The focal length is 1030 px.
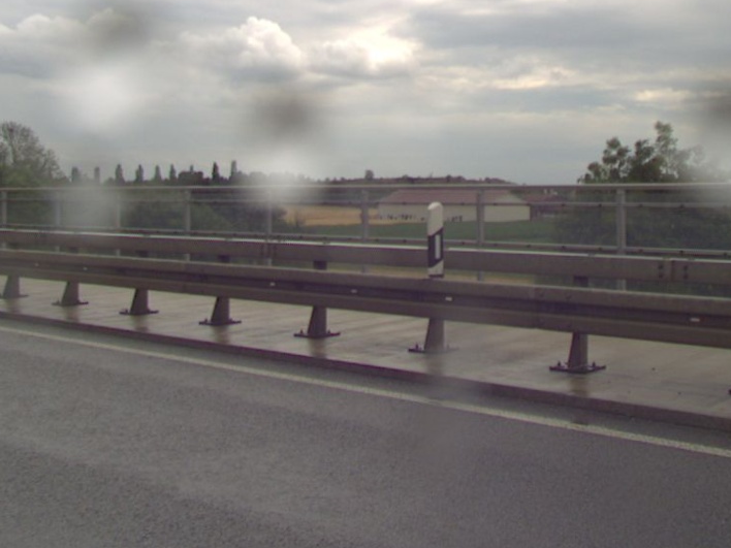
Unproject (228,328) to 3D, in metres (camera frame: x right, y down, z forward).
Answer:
(-1.29, 0.50, 9.86)

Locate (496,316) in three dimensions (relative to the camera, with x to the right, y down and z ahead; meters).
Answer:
(0.96, 0.29, 7.58)

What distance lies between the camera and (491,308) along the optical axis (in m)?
7.68

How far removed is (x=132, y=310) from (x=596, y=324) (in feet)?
20.3

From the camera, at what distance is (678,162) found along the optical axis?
41596 millimetres

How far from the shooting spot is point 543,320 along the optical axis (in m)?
7.32

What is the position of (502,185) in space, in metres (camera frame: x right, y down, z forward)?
(1.56, -0.99, 11.71)

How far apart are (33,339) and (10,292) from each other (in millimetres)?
2956

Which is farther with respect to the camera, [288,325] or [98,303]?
[98,303]

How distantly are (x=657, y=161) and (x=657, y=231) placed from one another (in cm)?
324

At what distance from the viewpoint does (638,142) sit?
4128cm

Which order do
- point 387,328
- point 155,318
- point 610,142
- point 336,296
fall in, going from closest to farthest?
point 336,296, point 387,328, point 155,318, point 610,142

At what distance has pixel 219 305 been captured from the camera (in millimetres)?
10104

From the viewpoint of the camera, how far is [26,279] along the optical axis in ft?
38.9

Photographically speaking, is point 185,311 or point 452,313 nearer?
point 452,313

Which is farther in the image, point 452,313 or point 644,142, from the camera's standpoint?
point 644,142

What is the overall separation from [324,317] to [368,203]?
4054 mm

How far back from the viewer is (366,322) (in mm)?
10260

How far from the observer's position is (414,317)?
8269 millimetres

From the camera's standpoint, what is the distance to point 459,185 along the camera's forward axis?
12.0 metres

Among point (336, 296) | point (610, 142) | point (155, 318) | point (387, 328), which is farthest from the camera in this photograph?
point (610, 142)

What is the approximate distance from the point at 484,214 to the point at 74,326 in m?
4.71

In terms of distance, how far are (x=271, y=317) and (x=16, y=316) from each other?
287 centimetres
